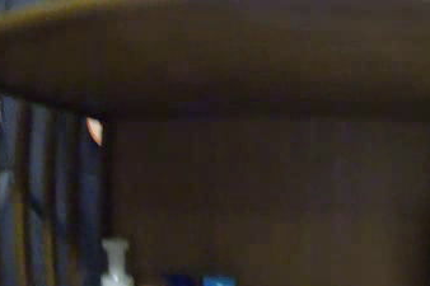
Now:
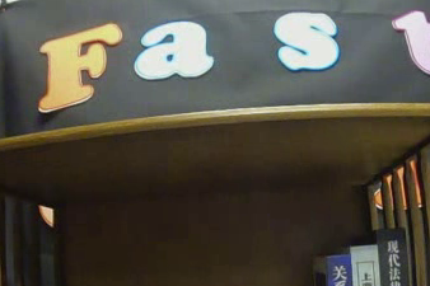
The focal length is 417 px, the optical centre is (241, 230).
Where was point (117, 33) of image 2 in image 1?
out of view
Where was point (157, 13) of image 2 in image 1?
out of view
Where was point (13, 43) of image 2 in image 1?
out of view
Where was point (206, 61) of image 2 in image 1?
out of view
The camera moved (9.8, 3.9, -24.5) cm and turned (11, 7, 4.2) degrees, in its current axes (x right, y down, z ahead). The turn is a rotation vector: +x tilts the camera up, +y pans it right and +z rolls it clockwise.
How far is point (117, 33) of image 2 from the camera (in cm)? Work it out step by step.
Match in image 1: out of view, so can't triangulate
Estimated depth ≈ 124.6 cm
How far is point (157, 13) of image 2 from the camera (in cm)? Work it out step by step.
Match in image 1: out of view, so can't triangulate
Estimated depth ≈ 127.7 cm
